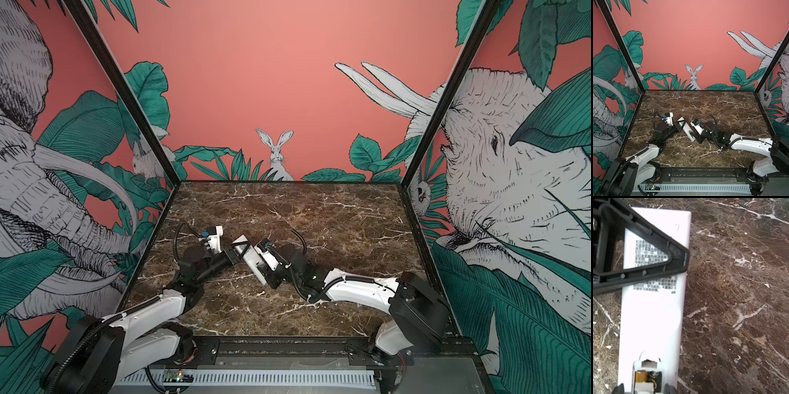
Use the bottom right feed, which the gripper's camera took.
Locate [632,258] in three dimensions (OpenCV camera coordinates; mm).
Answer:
(-42, -26, 109)

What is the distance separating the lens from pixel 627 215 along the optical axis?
9.8cm

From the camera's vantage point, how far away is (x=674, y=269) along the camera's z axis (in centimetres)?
11.2

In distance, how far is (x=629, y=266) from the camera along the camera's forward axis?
0.109m

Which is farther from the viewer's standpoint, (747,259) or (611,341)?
(747,259)

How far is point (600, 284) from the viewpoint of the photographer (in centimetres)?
8.7

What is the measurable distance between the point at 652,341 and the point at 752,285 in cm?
25.9

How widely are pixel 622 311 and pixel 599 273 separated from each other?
0.035 m

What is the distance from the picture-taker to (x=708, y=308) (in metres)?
0.293

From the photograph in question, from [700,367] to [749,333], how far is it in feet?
0.311

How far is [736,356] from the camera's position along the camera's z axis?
25.5 centimetres

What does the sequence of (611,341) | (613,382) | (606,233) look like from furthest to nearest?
(611,341)
(613,382)
(606,233)

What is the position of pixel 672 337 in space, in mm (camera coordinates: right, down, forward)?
(-15, 30, 118)

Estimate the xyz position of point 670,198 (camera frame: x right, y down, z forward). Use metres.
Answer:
(-0.066, -0.269, 0.481)

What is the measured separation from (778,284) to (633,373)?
0.305 meters

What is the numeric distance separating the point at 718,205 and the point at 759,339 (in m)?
0.342

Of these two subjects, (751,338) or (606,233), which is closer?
(606,233)

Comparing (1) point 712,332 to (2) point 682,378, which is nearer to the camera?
(2) point 682,378

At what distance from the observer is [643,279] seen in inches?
4.06

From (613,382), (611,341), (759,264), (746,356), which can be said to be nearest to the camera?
(613,382)

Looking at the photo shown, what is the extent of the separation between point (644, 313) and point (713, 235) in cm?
33.0

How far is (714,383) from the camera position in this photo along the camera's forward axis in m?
0.229

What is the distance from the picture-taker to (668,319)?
0.384 feet
